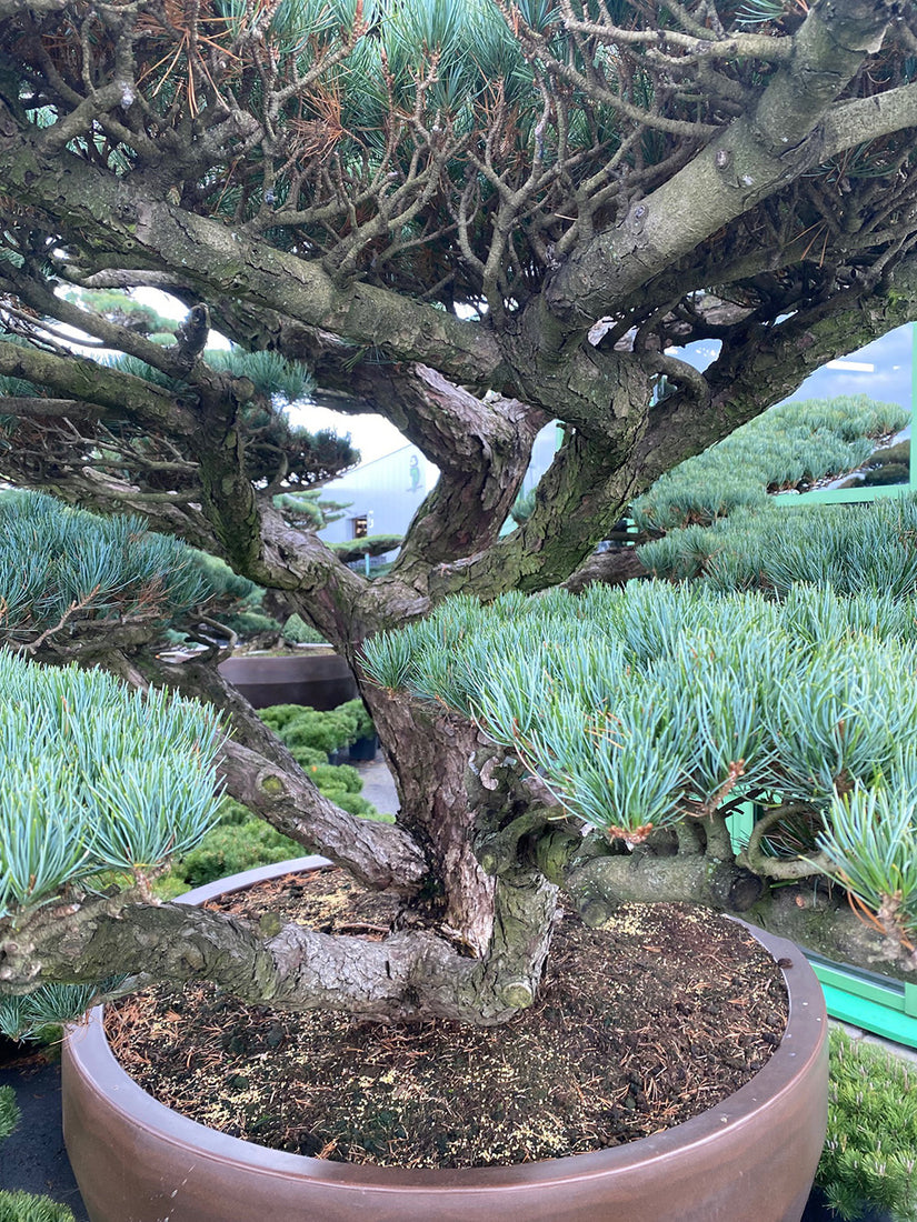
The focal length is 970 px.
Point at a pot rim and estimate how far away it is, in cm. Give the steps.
Pixel: (518, 1173)
Endpoints: (102, 1094), (818, 1058)
Span in pixels = sqrt((818 - 102)**2 + (1094 - 1058)**2) = 717 px
True span ~ 74.0 cm
Distance from the camera = focal length * true span / span in pixels = 970 * 74.0 / 717 = 100.1 cm
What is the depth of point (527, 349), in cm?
99.8
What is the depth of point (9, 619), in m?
1.12
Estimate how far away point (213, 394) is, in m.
1.09
